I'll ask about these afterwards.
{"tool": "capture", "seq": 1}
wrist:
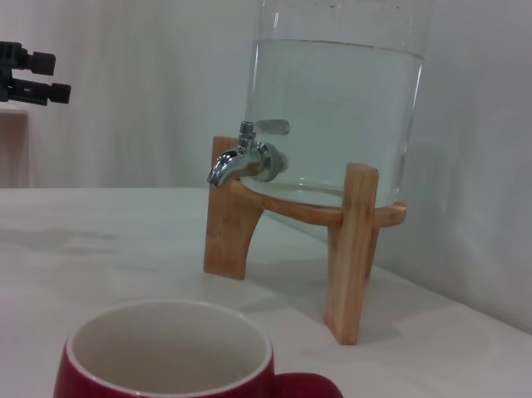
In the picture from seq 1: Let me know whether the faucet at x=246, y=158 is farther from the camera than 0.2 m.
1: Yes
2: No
1
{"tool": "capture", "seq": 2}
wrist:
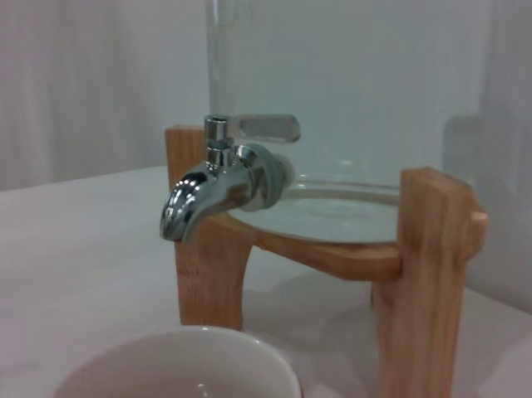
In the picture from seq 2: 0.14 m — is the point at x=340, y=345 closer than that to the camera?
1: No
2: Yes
1
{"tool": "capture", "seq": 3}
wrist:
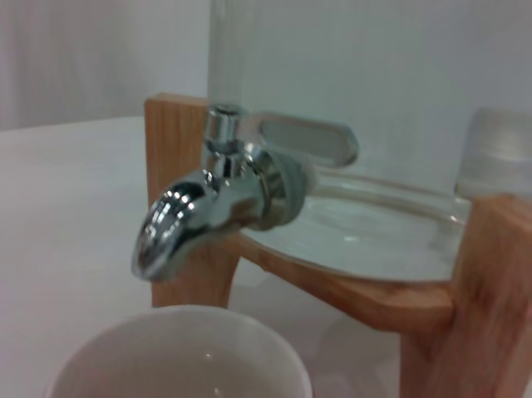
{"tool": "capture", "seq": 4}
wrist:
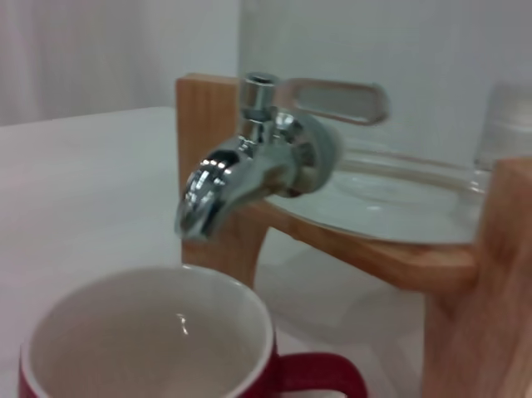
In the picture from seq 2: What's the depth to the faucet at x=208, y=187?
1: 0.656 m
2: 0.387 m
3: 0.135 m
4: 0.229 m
4
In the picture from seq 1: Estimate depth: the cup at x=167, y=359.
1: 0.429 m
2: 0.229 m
2
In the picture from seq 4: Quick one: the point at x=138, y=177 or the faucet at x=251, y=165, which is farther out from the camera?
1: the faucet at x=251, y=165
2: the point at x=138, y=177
2
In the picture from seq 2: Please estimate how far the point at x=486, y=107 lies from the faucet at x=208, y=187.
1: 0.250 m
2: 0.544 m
1
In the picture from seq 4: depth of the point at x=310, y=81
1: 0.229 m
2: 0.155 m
2
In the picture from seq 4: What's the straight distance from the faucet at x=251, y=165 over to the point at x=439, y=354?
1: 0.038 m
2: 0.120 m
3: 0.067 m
2
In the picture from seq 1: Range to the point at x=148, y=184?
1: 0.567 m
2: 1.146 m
2
